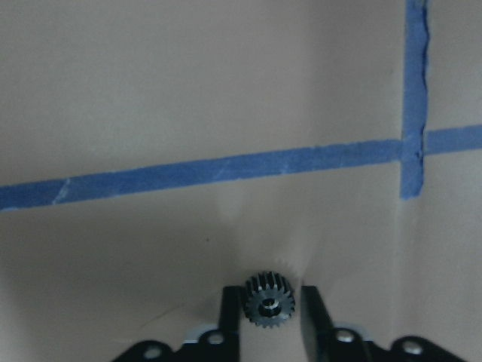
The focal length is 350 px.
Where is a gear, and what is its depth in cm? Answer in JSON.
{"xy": [269, 299], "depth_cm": 15.0}
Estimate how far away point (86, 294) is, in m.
0.150
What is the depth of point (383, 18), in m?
0.125
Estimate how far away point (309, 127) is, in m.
0.135
